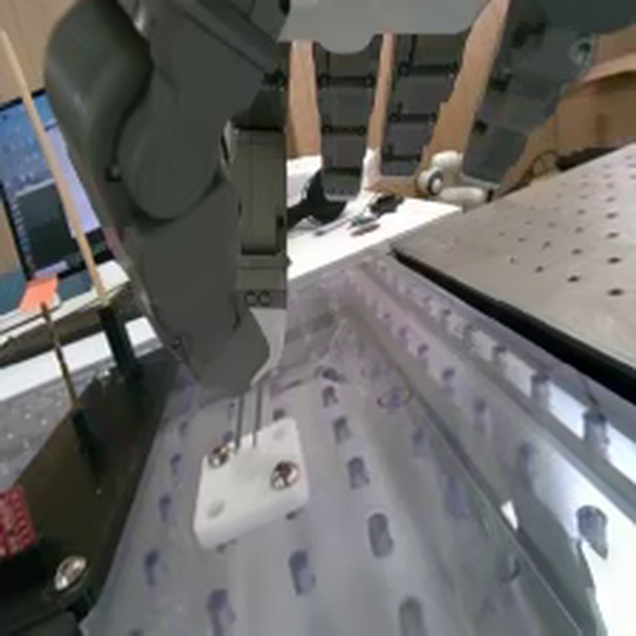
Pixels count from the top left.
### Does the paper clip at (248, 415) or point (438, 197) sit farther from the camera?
point (438, 197)

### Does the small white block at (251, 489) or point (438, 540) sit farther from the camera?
small white block at (251, 489)

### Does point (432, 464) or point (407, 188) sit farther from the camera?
point (407, 188)

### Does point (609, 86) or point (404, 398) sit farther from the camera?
point (609, 86)

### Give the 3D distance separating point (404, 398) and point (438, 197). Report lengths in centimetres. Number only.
253.3

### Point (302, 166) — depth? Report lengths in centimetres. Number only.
103.6

